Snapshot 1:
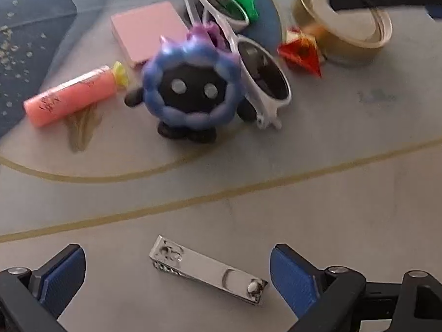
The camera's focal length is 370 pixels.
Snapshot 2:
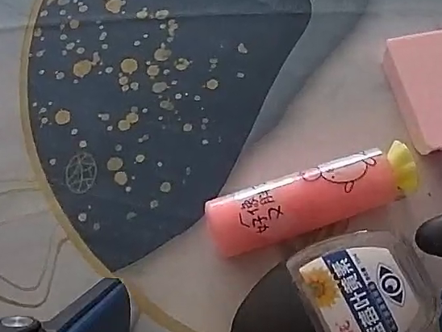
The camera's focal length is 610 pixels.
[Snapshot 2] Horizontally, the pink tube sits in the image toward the right.
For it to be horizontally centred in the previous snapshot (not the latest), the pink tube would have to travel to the right.
